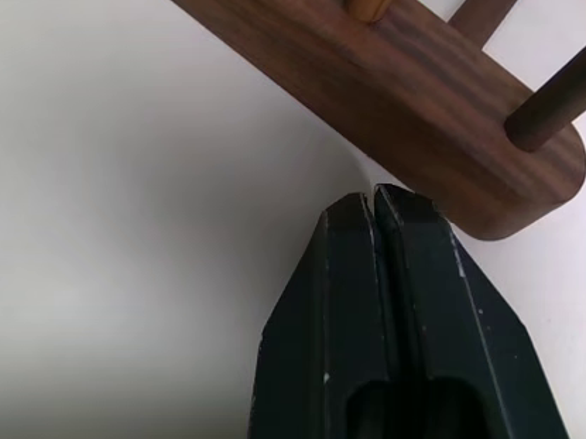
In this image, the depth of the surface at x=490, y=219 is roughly 10.8 cm.
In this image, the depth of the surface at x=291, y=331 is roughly 6.5 cm.
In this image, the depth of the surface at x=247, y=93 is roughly 11.5 cm.
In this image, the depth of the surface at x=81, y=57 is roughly 11.0 cm.
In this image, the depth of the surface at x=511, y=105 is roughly 10.3 cm.
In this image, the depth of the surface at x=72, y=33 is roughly 11.1 cm.
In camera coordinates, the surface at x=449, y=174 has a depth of 10.6 cm.
